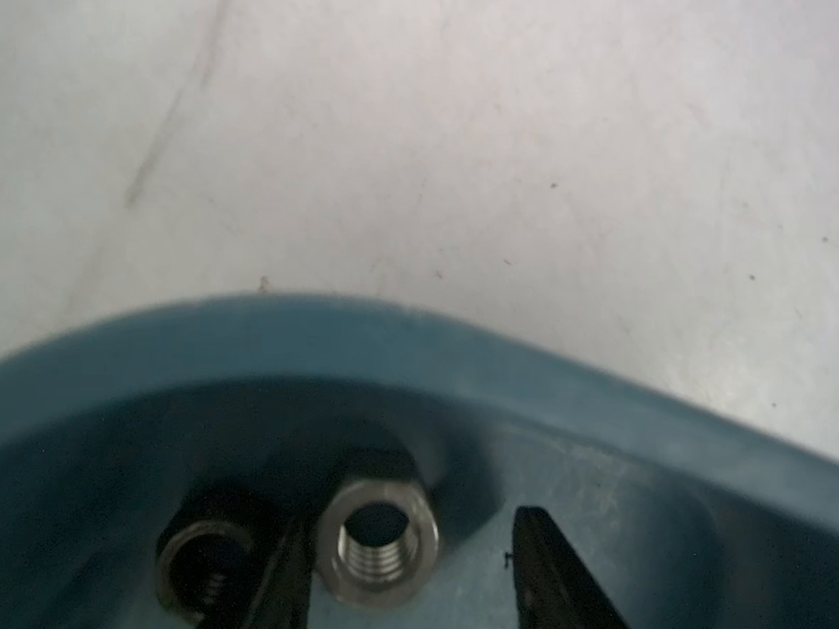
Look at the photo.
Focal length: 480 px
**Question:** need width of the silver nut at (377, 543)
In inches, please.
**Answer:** That'd be about 0.9 inches.

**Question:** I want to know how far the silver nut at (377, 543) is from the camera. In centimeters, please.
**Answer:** About 9.8 centimeters.

